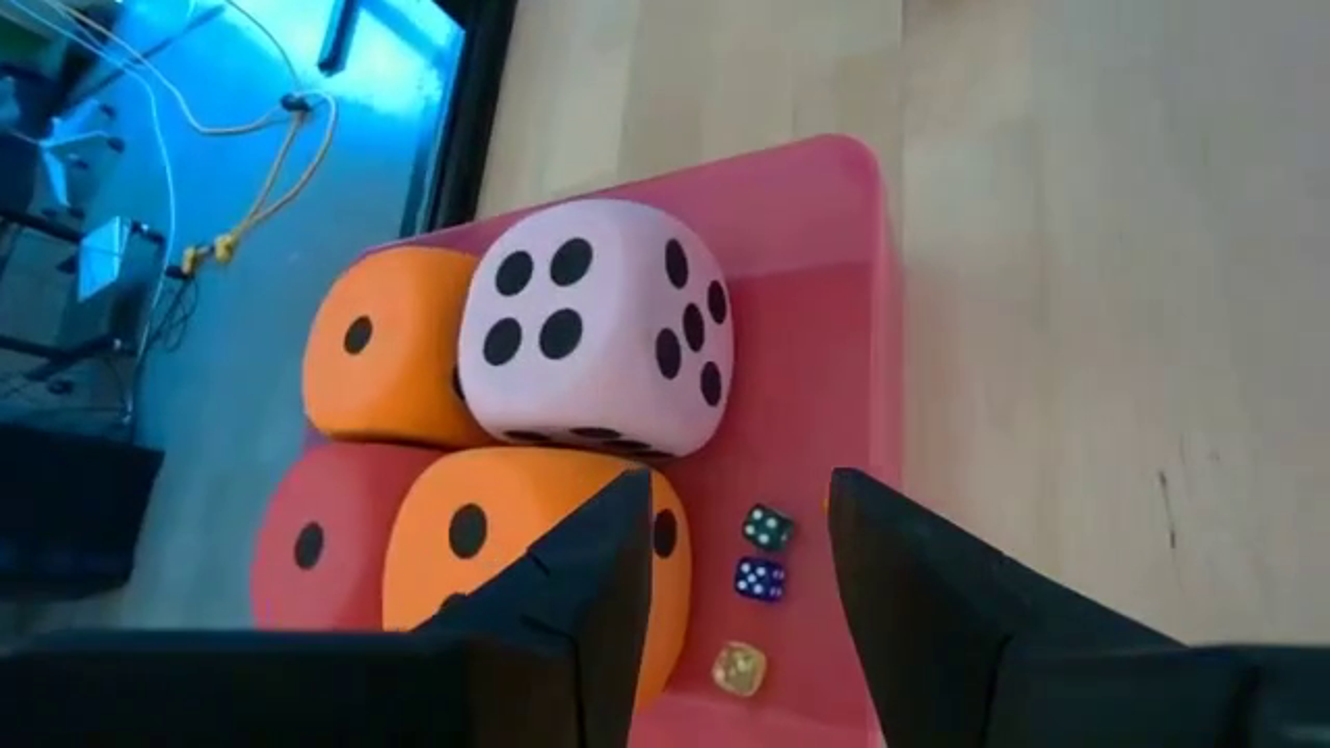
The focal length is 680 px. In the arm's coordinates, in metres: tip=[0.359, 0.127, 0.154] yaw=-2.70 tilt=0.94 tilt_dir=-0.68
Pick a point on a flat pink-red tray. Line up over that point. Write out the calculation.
Flat pink-red tray: at (834, 312)
Spot straight below the gripper: (920, 605)
Gap right in the picture: about -0.014 m
Gap up in the picture: about 0.108 m
Picture right, in the arm's axes = (cos(yaw), sin(yaw)) = (cos(-2.70), sin(-2.70)) = (-0.904, -0.427)
Picture up, in the arm's axes = (-sin(yaw), cos(yaw)) = (0.427, -0.904)
Move = gap right * picture right + gap up * picture up = -0.014 * (-0.904, -0.427) + 0.108 * (0.427, -0.904) = (0.059, -0.092) m
New position = tip + move = (0.359, 0.127) + (0.059, -0.092) = (0.418, 0.035) m
Distance to move = sqrt(0.059^2 + (-0.092)^2) = 0.109 m
Lined up to begin with (within 0.02 m)? 0.109 >= 0.02, so no
